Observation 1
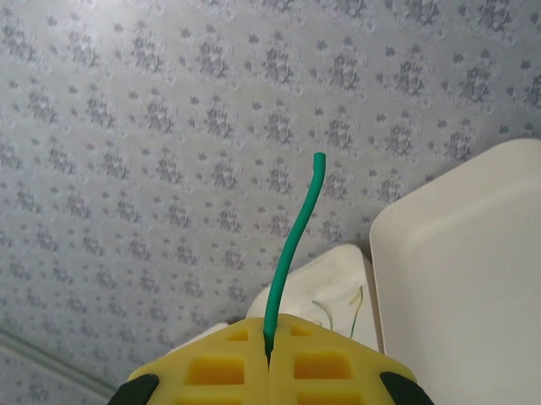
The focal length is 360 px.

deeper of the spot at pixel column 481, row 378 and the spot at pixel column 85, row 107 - the spot at pixel column 85, row 107
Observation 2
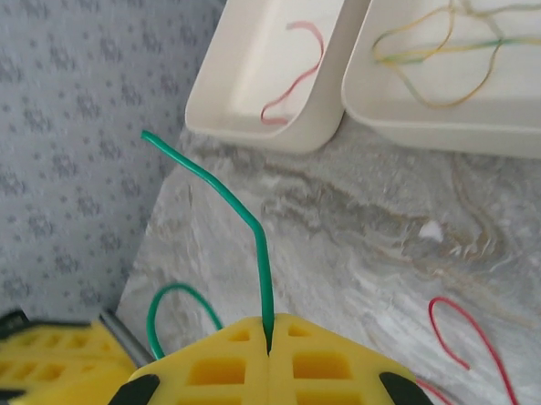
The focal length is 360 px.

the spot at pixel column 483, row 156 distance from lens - 308 mm
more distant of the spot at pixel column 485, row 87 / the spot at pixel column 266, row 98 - the spot at pixel column 266, row 98
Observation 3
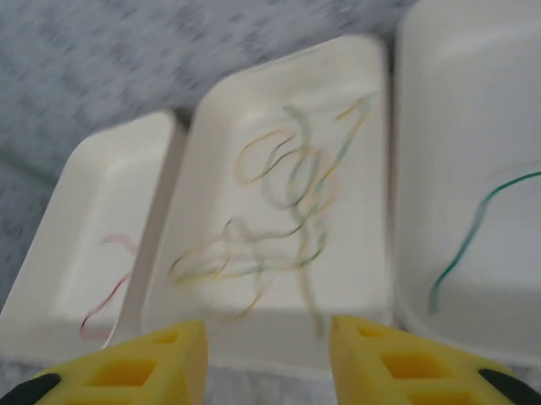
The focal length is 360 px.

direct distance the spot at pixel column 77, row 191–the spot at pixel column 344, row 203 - 482 mm
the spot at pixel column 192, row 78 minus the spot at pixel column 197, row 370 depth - 428 mm
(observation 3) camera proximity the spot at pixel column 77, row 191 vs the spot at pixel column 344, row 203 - the spot at pixel column 344, row 203
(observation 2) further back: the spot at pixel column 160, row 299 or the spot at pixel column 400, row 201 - the spot at pixel column 160, row 299
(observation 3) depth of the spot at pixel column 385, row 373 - 64 mm
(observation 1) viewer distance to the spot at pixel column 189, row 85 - 484 mm
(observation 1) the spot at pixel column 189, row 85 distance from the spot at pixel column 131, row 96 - 87 mm
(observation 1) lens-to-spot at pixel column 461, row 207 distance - 542 mm
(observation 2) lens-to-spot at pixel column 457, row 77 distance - 340 mm
